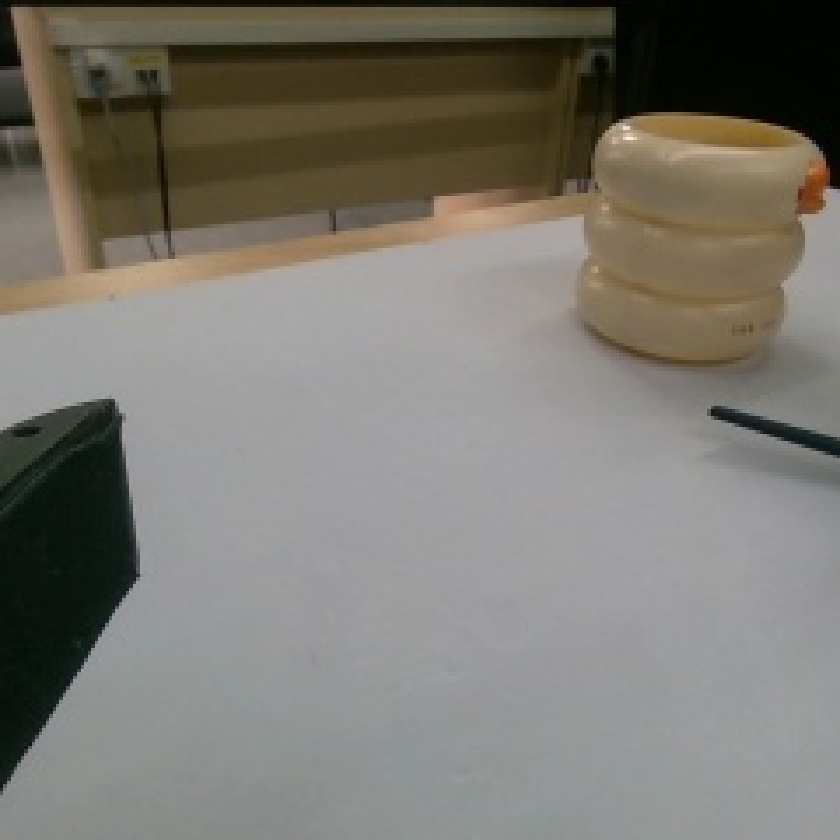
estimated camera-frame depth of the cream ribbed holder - 12.4 inches
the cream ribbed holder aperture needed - 3.9 inches
